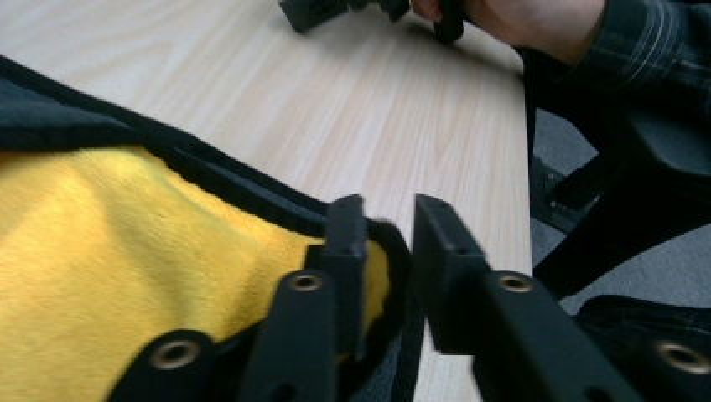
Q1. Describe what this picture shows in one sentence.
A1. A black gripper is at the edge of a yellow cloth with dark trim on a light wood-grain table, with a person's hand holding a black object in the background.

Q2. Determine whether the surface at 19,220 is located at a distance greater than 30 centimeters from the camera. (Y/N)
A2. N

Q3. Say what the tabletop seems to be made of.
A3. Wood or wood-look laminate

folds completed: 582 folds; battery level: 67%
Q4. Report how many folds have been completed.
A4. 582 folds have been completed.

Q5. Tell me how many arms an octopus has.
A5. An octopus has eight arms.

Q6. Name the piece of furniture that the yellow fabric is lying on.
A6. A table

